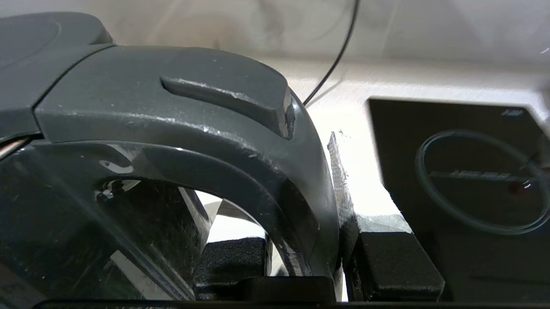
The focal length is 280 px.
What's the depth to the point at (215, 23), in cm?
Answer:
I'd say 52.8 centimeters.
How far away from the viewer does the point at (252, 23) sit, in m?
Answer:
About 0.523 meters from the camera.
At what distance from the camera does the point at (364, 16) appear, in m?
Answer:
Close to 0.500 meters.
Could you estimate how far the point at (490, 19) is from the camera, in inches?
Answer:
19.1 inches from the camera.
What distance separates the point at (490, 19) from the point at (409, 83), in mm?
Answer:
Around 162 millimeters, point to point.
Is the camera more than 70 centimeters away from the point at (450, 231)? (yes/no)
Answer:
No.
